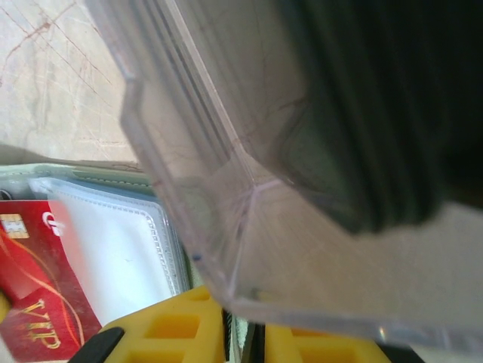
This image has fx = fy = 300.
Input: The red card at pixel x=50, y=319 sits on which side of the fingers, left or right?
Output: Left.
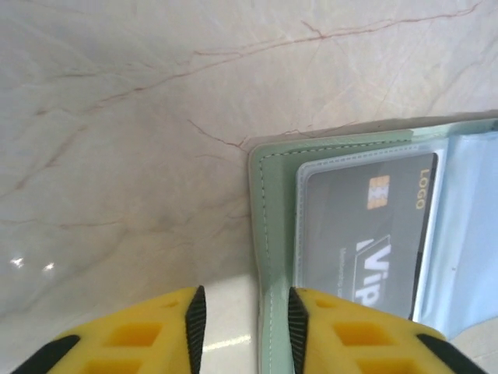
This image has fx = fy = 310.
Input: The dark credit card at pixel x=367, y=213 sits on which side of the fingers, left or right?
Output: Right.
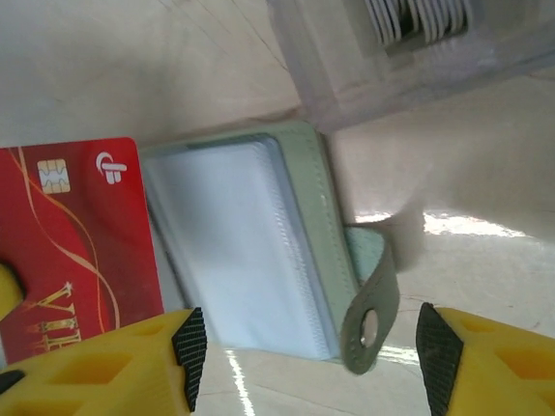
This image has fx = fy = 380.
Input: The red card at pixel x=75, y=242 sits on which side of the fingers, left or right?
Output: Left.
